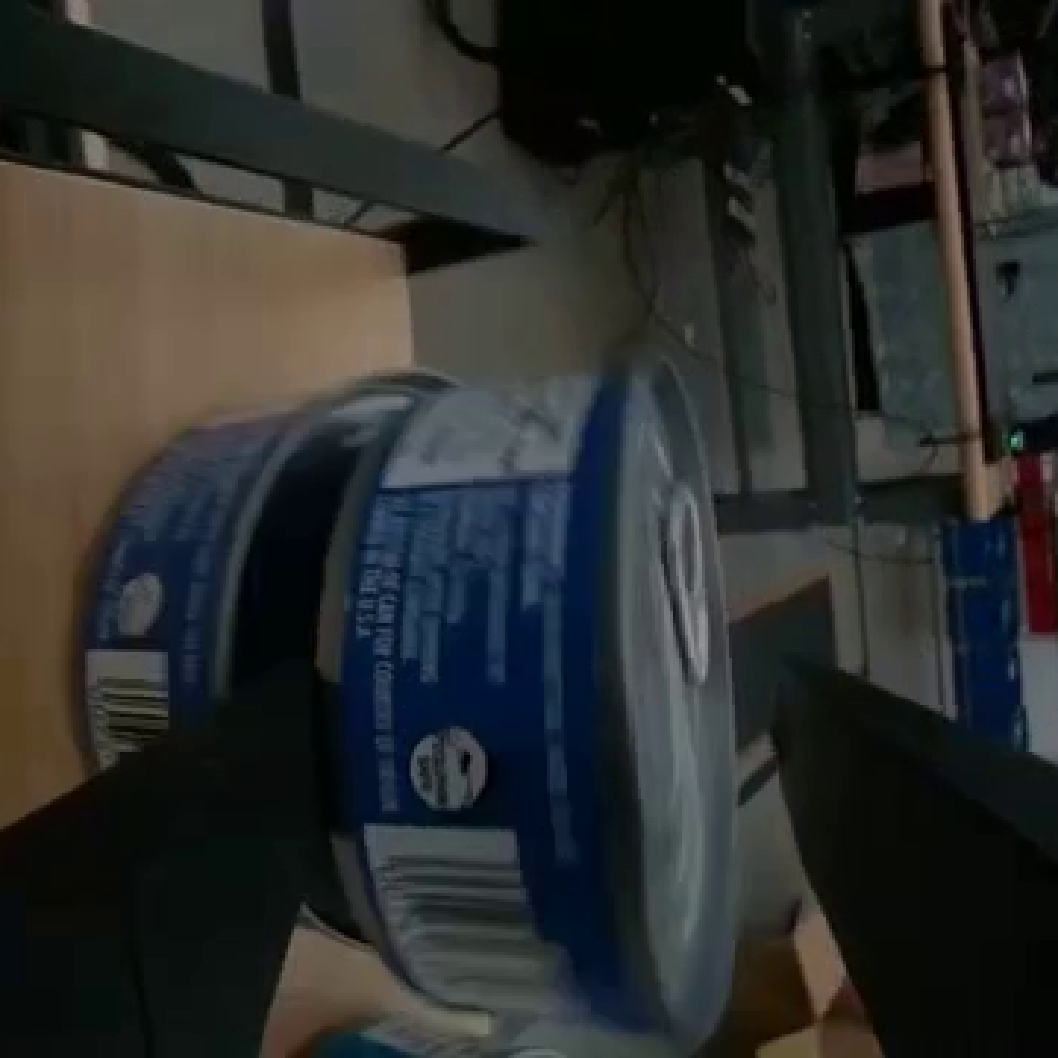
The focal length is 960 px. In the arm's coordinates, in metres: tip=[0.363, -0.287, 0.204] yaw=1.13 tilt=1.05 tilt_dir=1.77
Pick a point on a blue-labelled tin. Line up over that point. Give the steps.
Blue-labelled tin: pixel (480, 692)
Where the gripper would land: (550, 698)
Error right in the picture: about -0.013 m
Error up in the picture: about 0.000 m
Picture right, in the arm's axes = (cos(yaw), sin(yaw)) = (cos(1.13), sin(1.13)) = (0.427, 0.904)
Picture up, in the arm's axes = (-sin(yaw), cos(yaw)) = (-0.904, 0.427)
Move = error right * picture right + error up * picture up = -0.013 * (0.427, 0.904) + 0.000 * (-0.904, 0.427) = (-0.006, -0.012) m
Target = tip + move = (0.363, -0.287) + (-0.006, -0.012) = (0.357, -0.299) m
Distance to move = sqrt((-0.006)^2 + (-0.012)^2) = 0.013 m
Lined up before the move (within 0.02 m)? 0.013 < 0.02, so yes
